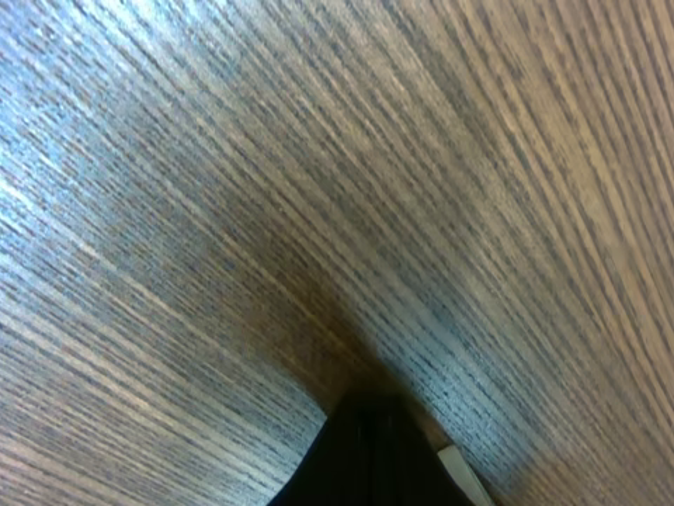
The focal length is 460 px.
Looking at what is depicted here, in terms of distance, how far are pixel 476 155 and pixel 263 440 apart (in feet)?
0.236

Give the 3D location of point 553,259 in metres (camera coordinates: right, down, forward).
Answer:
(0.046, 0.001, 0.093)

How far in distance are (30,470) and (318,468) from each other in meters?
0.062

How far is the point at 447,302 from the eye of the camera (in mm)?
92

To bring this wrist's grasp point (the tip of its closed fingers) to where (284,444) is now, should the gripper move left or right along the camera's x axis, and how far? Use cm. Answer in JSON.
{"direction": "left", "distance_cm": 1.9}

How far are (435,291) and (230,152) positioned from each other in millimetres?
47

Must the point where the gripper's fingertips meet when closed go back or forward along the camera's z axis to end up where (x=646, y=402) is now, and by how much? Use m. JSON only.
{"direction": "forward", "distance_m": 0.019}

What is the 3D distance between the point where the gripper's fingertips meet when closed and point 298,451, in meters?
0.019

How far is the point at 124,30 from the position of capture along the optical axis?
0.068m

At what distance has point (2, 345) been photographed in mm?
81

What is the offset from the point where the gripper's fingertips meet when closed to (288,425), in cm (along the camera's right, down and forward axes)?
(-1.8, 0.2, 0.2)

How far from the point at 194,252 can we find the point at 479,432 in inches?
3.04

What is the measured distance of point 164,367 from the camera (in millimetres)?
87

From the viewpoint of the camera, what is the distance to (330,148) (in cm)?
7.8

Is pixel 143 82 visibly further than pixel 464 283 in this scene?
No

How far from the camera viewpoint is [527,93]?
0.080 meters

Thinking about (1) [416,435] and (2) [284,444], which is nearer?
(1) [416,435]

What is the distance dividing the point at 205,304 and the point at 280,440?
1.38 inches

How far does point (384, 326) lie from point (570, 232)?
44mm

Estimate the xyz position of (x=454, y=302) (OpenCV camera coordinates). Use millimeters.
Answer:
(24, 10, 93)

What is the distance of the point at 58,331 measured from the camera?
0.082 m

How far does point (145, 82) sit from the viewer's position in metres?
0.071

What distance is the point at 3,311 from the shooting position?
0.259 ft

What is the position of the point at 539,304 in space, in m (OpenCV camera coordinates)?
(0.045, 0.011, 0.097)
